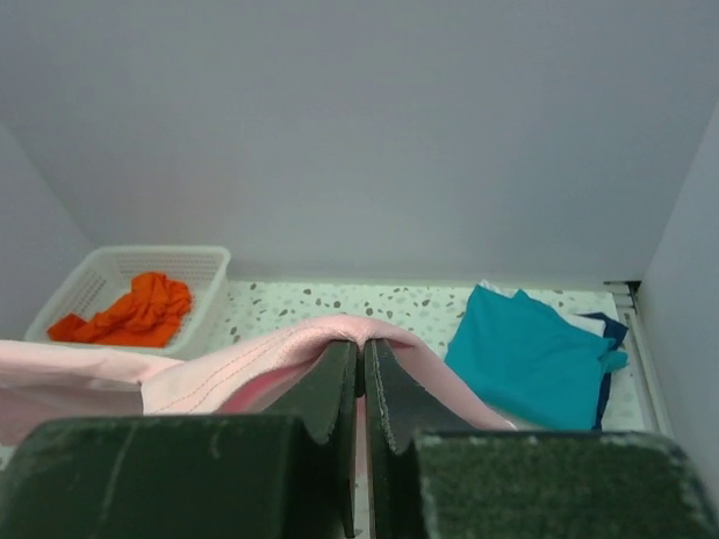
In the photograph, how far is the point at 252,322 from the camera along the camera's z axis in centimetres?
92.7

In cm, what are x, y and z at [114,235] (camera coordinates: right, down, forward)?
(-55.3, -7.7, 103.2)

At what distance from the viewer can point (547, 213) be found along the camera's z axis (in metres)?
0.78

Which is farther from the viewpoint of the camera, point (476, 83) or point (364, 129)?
point (364, 129)

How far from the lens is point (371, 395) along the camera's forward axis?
9.0 centimetres

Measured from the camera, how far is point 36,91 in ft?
2.62

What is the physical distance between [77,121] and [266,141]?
357mm

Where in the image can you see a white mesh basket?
(209, 277)

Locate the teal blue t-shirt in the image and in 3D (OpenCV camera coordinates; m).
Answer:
(531, 359), at (0.260, 0.136, 0.685)

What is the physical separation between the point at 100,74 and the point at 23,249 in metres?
0.41

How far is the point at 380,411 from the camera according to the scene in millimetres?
78

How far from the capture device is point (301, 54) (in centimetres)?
66.8

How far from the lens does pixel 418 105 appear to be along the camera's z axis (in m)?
0.69

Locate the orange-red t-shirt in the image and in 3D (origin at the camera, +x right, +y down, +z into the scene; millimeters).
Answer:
(129, 311), at (-457, 84, 907)

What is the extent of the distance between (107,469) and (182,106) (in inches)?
32.87

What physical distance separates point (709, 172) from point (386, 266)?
0.55m

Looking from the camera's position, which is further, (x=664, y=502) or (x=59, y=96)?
(x=59, y=96)

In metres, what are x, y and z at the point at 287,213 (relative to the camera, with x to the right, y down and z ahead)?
(-0.140, -0.109, 0.893)

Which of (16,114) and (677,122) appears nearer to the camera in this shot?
(677,122)

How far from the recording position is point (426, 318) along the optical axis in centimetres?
86.5
